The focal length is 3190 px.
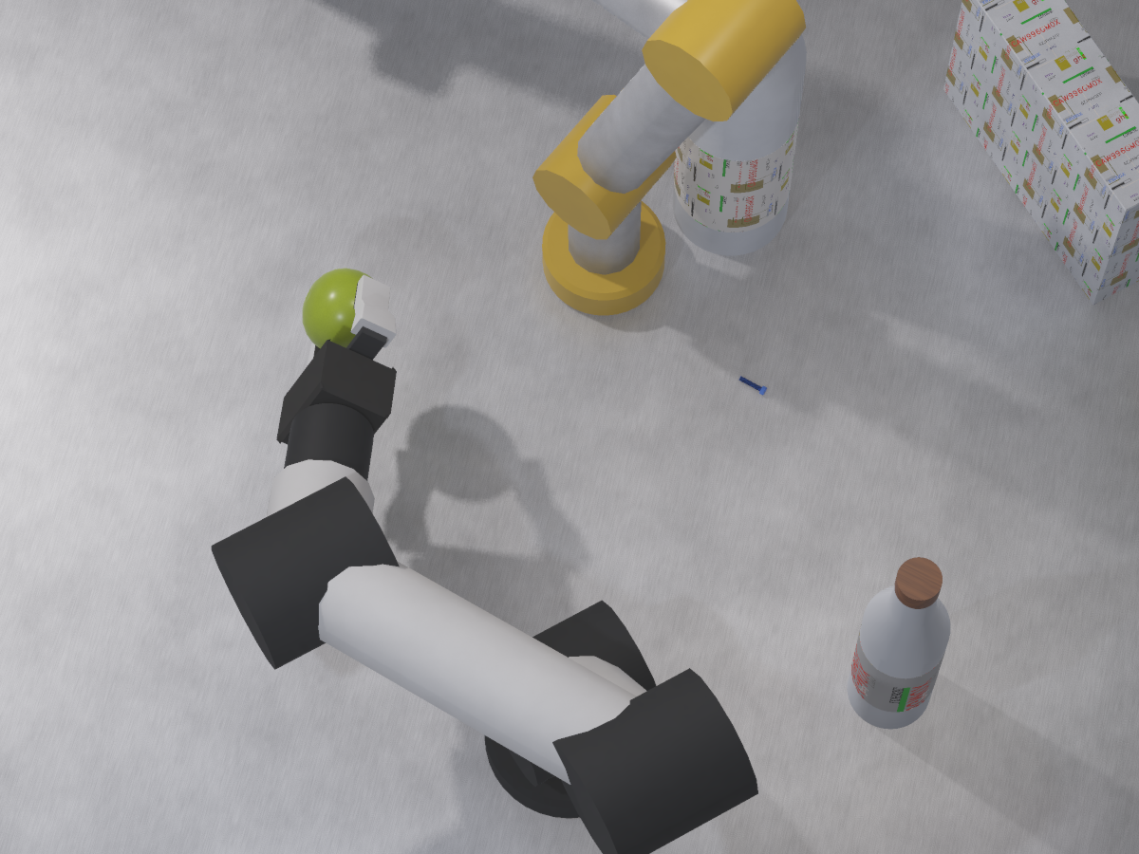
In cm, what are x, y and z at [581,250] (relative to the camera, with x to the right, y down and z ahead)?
(0.9, -13.1, 235.7)

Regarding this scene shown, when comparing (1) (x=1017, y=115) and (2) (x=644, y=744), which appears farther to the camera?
(1) (x=1017, y=115)

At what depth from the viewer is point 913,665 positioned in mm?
2151

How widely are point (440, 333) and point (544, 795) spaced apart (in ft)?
1.246

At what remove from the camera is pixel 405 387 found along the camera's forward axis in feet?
7.824

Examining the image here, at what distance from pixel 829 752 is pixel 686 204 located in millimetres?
425

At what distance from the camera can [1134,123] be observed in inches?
90.07

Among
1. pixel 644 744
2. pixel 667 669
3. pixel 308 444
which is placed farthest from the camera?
pixel 667 669

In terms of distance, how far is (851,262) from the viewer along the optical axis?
2.423 metres

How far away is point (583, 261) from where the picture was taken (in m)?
2.373

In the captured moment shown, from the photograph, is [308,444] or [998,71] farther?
[998,71]

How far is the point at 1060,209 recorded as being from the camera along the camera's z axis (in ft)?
7.788

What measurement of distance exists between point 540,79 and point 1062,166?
0.420m

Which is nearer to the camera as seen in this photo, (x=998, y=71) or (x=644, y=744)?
(x=644, y=744)

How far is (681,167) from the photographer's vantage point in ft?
7.695

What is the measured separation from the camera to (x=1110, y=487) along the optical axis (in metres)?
2.351

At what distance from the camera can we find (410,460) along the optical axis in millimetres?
2362

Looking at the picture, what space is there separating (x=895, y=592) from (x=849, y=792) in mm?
228

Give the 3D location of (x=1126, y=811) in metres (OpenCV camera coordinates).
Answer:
(0.393, 0.272, 2.255)

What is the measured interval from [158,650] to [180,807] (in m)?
0.119

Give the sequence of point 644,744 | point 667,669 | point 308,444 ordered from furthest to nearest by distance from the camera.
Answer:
point 667,669 > point 308,444 > point 644,744

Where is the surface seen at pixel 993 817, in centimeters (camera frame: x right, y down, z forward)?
(29.9, 27.6, 225.4)

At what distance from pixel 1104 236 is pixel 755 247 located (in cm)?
26.7
